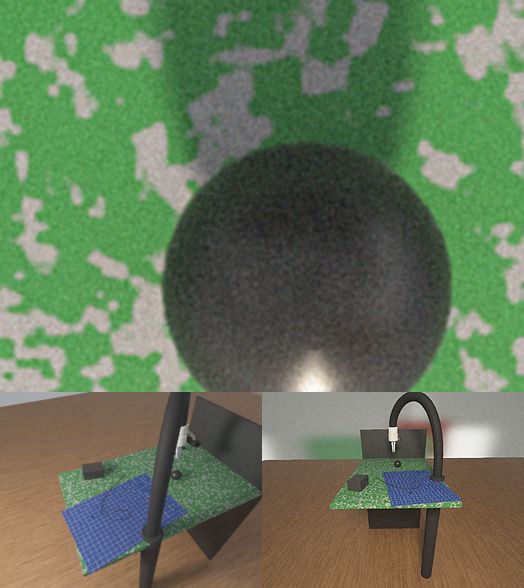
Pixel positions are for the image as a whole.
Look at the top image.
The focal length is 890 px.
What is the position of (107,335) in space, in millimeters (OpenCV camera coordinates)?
(-36, 33, 207)

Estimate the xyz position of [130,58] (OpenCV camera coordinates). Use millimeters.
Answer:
(-29, -30, 192)

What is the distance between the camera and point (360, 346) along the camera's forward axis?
0.15 meters

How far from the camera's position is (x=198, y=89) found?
194 millimetres

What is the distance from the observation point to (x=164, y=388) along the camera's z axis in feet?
0.69

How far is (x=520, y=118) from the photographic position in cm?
19.6

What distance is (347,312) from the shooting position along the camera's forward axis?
14.7 centimetres

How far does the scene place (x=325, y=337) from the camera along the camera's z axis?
147 mm

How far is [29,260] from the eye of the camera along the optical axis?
203 mm

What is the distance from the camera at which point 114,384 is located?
210mm

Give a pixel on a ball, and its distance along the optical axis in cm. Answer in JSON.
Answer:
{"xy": [307, 287], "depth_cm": 14.6}
